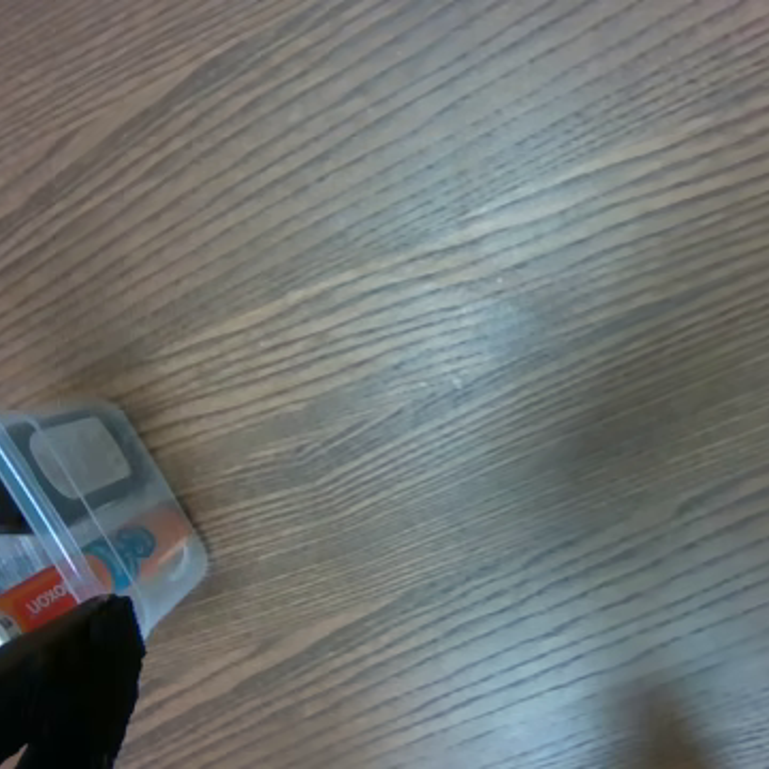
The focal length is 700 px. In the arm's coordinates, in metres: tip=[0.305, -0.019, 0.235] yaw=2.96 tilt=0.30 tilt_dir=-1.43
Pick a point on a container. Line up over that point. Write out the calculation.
Container: pixel (73, 466)
Spot straight below the gripper: (513, 384)
Gap right in the image ≈ -0.193 m
Gap up in the image ≈ -0.032 m
Image right, in the arm's axes = (cos(yaw), sin(yaw)) = (cos(2.96), sin(2.96)) = (-0.984, 0.181)
Image up, in the arm's axes = (-sin(yaw), cos(yaw)) = (-0.181, -0.984)
Move = gap right × image right + gap up × image up = -0.193 × (-0.984, 0.181) + (-0.032) × (-0.181, -0.984) = (0.196, -0.003) m
Goal = tip + move = (0.305, -0.019) + (0.196, -0.003) = (0.501, -0.022) m
Distance to move = √(0.196² + (-0.003)²) = 0.196 m
Lined up before moving (within 0.02 m)? 0.196 ≥ 0.02, so no
